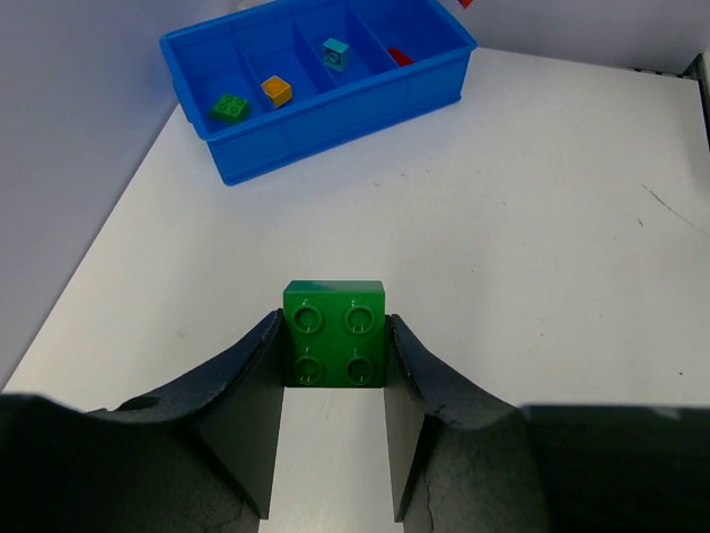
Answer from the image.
Query: which is nearer, the spot at pixel (250,207) or the spot at pixel (46,26)
Result: The spot at pixel (46,26).
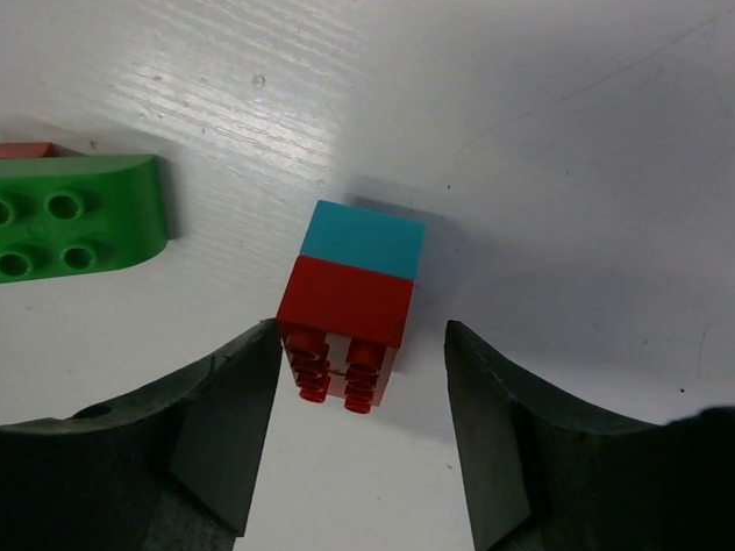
Query: which is nearer, the spot at pixel (406,417) or the spot at pixel (282,516)
Result: The spot at pixel (406,417).
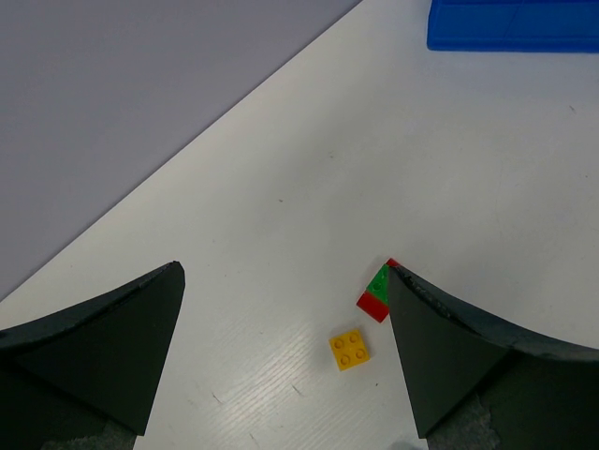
Query: which is nearer, the spot at pixel (533,309) or the spot at pixel (235,230)
Result: The spot at pixel (533,309).
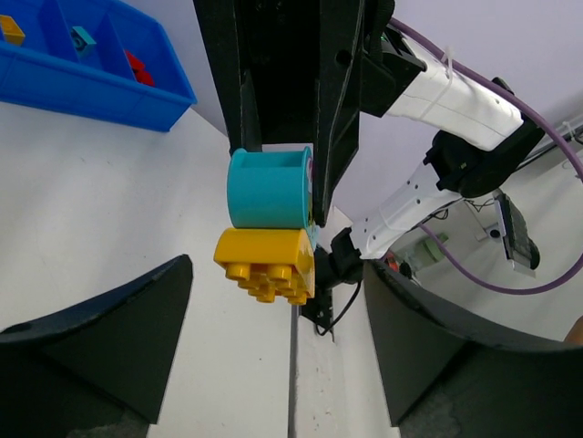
Query: which is nearer, the spot at pixel (370,205) or the spot at pixel (111,283)
Result: The spot at pixel (111,283).
